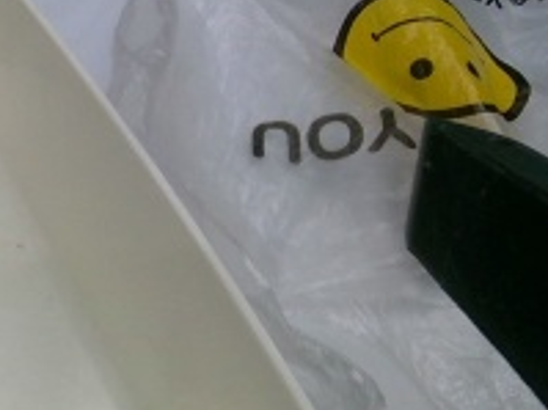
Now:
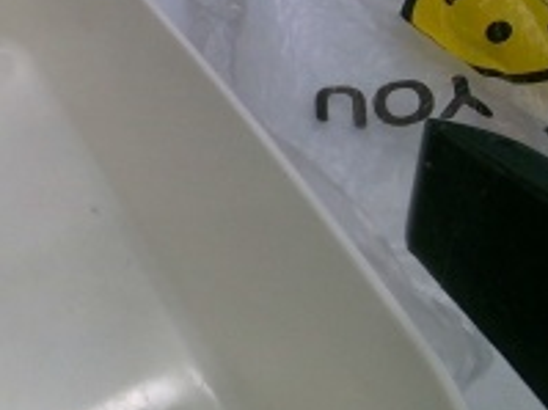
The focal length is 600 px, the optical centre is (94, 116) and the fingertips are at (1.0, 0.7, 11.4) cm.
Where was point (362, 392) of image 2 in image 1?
out of view
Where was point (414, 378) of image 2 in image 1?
out of view
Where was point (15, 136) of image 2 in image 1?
out of view
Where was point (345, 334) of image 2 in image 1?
[239, 382]
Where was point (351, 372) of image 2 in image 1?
out of view
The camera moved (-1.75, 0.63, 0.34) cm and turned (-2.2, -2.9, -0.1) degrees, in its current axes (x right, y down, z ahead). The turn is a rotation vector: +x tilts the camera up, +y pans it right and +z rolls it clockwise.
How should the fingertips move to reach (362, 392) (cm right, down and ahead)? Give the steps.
In image 1: out of view, so can't triangulate
Depth by eye: about 14.3 cm
Right of the camera = (x - centre x) * depth / focal length = (362 - 94) * 14.3 / 600 = 6.4 cm
Down from the camera = (y - centre y) * depth / focal length = (392 - 116) * 14.3 / 600 = 6.6 cm
Offset = (right, down, depth) - fingertips = (6.4, 6.6, 14.3) - (1.0, 0.7, 11.4) = (5.4, 5.9, 2.9) cm
If I closed now, would that point be between the fingertips? no
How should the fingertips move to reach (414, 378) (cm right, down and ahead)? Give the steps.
In image 1: out of view, so can't triangulate
Depth by eye: about 12.7 cm
Right of the camera = (x - centre x) * depth / focal length = (414 - 94) * 12.7 / 600 = 6.8 cm
Down from the camera = (y - centre y) * depth / focal length = (378 - 116) * 12.7 / 600 = 5.5 cm
Offset = (right, down, depth) - fingertips = (6.8, 5.5, 12.7) - (1.0, 0.7, 11.4) = (5.8, 4.8, 1.3) cm
If I closed now, would that point be between the fingertips? no
